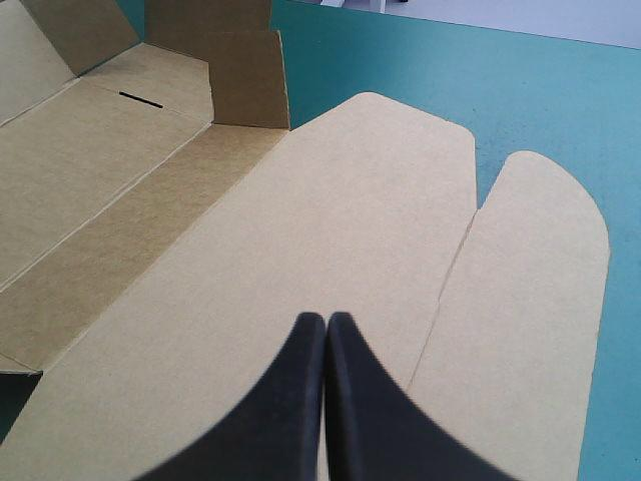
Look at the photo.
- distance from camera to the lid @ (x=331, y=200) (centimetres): 41.3
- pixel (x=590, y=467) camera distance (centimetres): 26.8
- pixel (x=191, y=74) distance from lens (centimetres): 54.0
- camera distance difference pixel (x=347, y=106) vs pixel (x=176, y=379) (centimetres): 22.3
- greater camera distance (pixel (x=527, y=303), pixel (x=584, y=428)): pixel (x=527, y=303)
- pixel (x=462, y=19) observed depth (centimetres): 72.0
